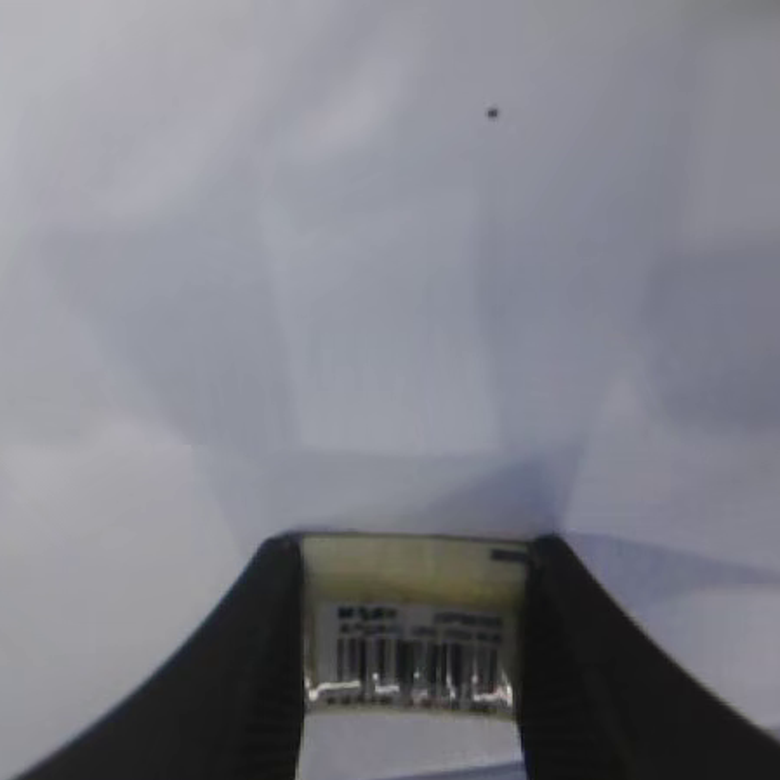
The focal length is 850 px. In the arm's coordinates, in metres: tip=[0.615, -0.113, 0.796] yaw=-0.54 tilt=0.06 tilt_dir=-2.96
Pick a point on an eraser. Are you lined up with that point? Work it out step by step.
Eraser: at (410, 654)
Going straight down, the gripper lands at: (408, 562)
Offset right in the picture ~ 0.001 m
Offset up in the picture ~ -0.005 m
Picture right, in the arm's axes = (cos(yaw), sin(yaw)) = (cos(-0.54), sin(-0.54)) = (0.858, -0.514)
Picture up, in the arm's axes = (-sin(yaw), cos(yaw)) = (0.514, 0.858)
Move = offset right * picture right + offset up * picture up = 0.001 * (0.858, -0.514) + (-0.005) * (0.514, 0.858) = (-0.002, -0.005) m
Target = tip + move = (0.615, -0.113) + (-0.002, -0.005) = (0.613, -0.118) m
Length of the move = sqrt((-0.002)**2 + (-0.005)**2) = 0.005 m
Lined up (within 0.02 m)? 0.005 < 0.02, so yes
